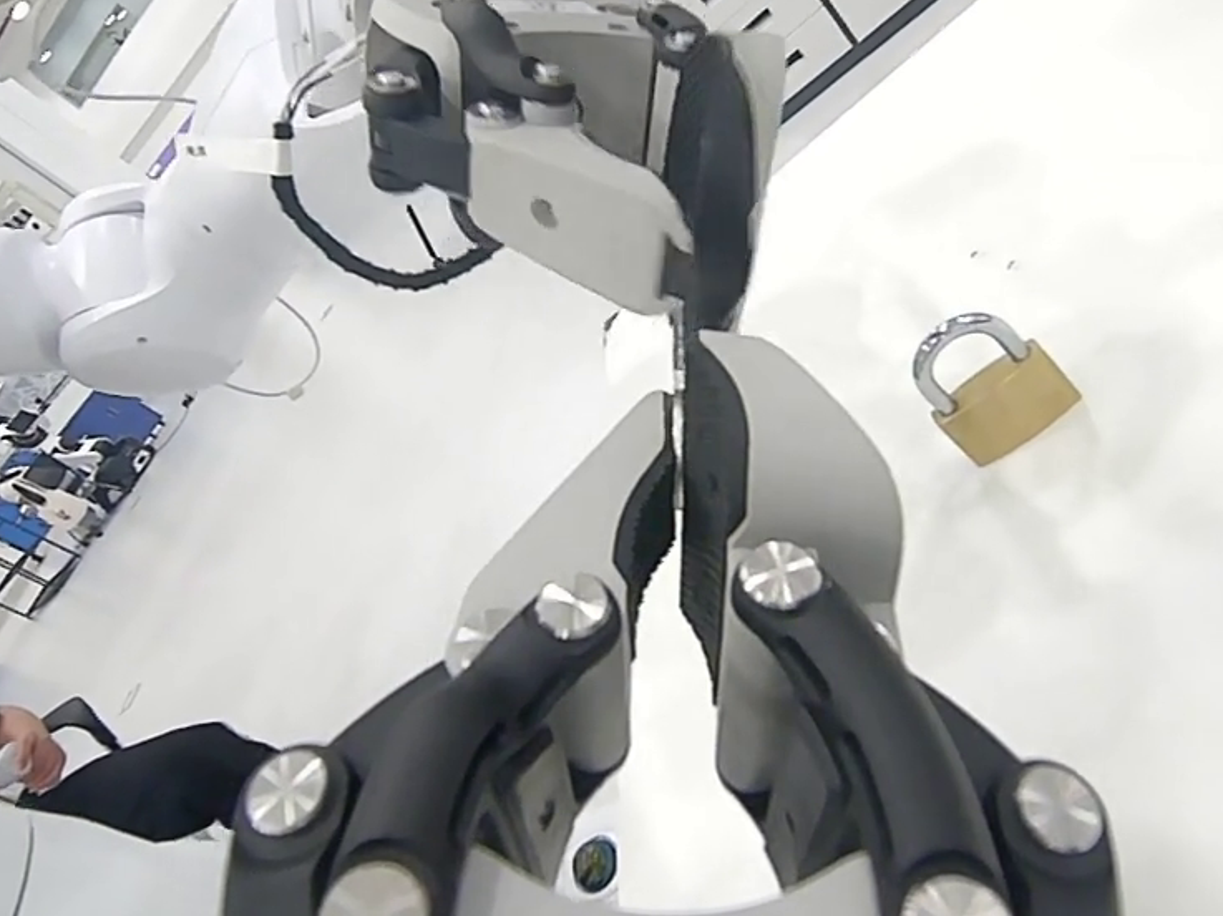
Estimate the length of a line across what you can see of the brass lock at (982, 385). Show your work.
Real size ≈ 4.3 cm
Opposite edges: (936, 423), (1034, 344)
Size in the image = √((1034 - 936)² + (423 - 344)²) = 126 px
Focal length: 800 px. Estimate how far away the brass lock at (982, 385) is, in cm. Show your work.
Distance from the camera = focal length × real size / size in the image = 800 × 4.3 / 126 = 27.3 cm
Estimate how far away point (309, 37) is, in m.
0.284
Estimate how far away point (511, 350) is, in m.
2.748
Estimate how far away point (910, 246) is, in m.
0.405
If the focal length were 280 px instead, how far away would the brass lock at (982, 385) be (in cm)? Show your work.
Distance from the camera = focal length × real size / size in the image = 280 × 4.3 / 126 = 9.6 cm
